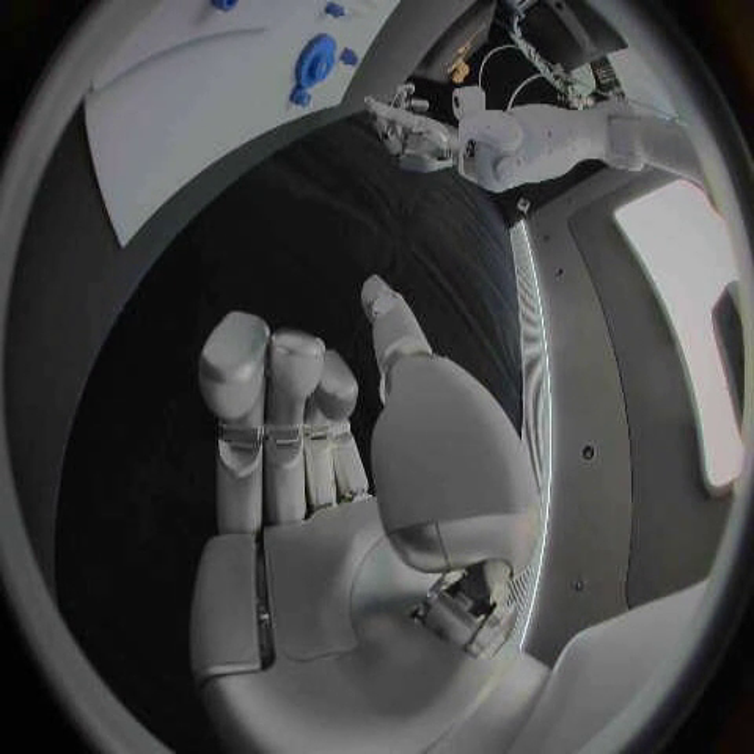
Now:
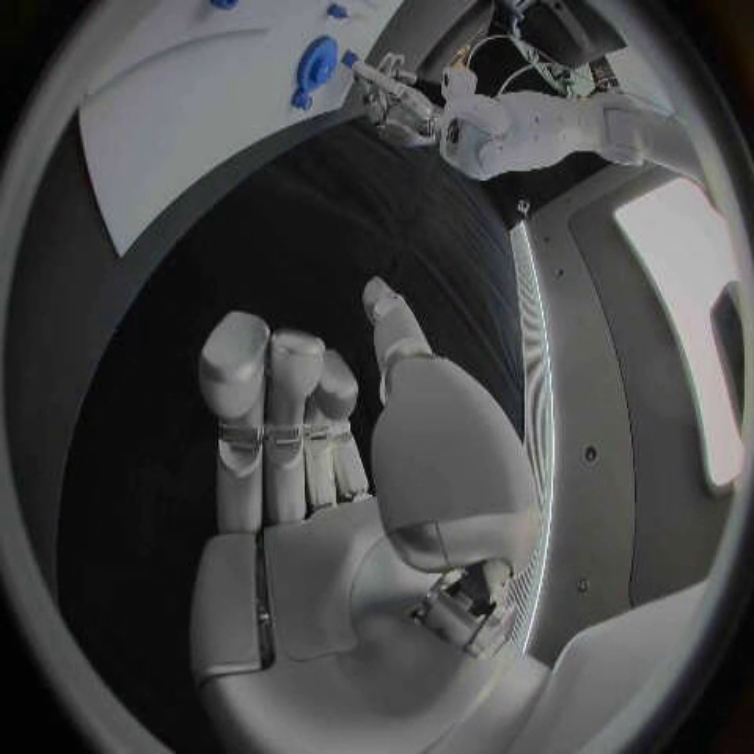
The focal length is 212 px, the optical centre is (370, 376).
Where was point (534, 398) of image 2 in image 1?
[533, 397]
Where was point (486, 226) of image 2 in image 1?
[486, 225]
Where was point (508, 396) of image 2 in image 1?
[507, 396]
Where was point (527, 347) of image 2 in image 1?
[525, 346]
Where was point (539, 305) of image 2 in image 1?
[538, 304]
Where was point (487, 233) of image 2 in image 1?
[487, 231]
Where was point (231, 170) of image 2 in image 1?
[231, 166]
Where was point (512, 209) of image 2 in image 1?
[512, 208]
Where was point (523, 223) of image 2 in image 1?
[523, 222]
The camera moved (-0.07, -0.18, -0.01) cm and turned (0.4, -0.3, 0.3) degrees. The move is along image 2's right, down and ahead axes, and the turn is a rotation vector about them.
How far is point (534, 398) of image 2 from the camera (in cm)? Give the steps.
In image 1: (533, 397)
Lens distortion: too large to triangulate
Depth ≈ 146.4 cm
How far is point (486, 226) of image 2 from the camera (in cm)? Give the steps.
In image 1: (486, 225)
Lens distortion: too large to triangulate
Depth ≈ 176.3 cm
